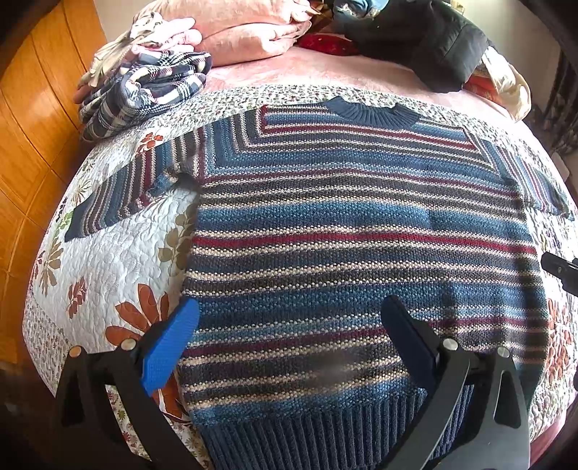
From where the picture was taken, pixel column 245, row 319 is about 19.8cm away.
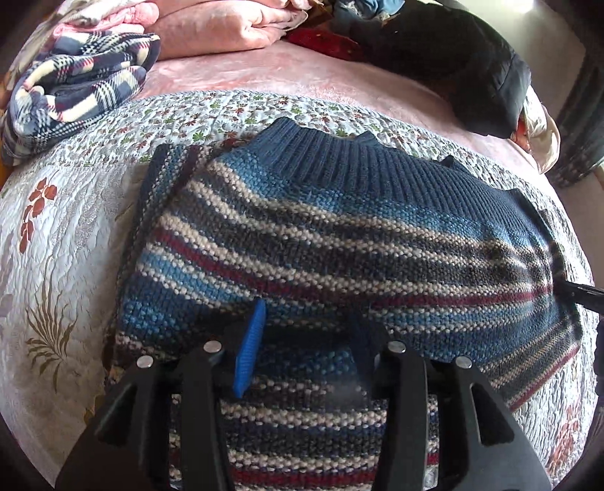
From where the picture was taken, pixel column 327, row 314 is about 11.6cm away.
